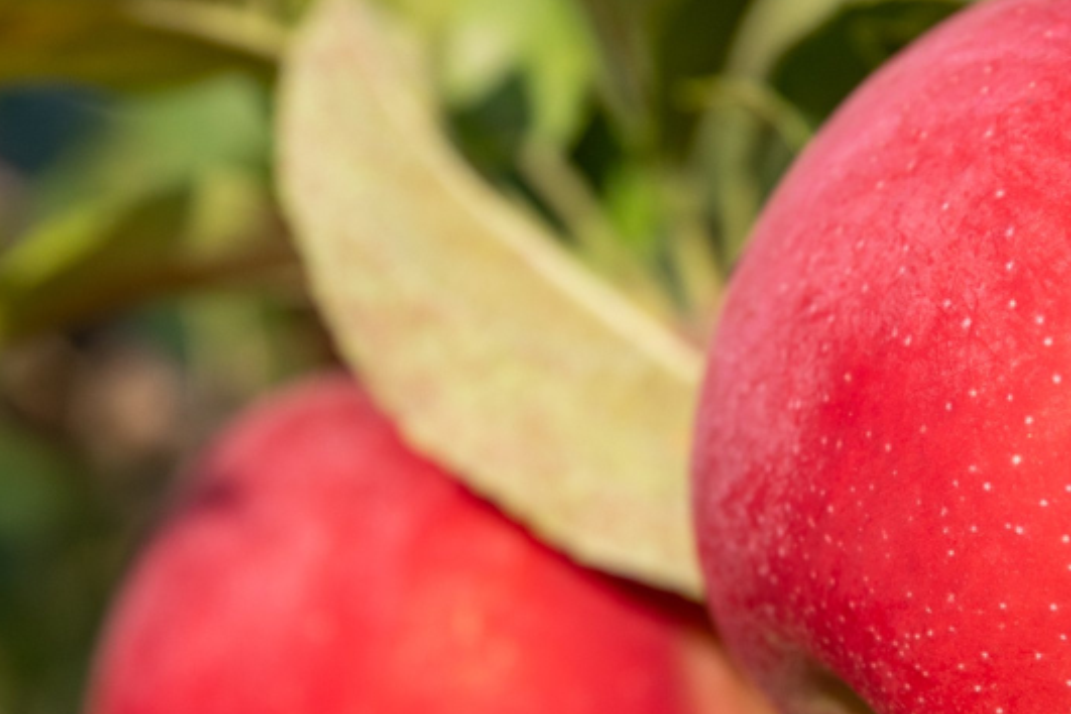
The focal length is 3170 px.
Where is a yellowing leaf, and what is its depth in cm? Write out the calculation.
Location: (481, 313)
Endpoints: (291, 59), (694, 591)
Size in pixels = sqrt((694 - 291)^2 + (591 - 59)^2) = 667 px
Actual size: about 6.4 cm
Distance = focal length * actual size / size in pixels = 3170 * 6.4 / 667 = 30.4 cm
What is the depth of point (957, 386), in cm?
23.5
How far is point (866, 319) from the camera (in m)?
0.24
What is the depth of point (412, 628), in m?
0.31
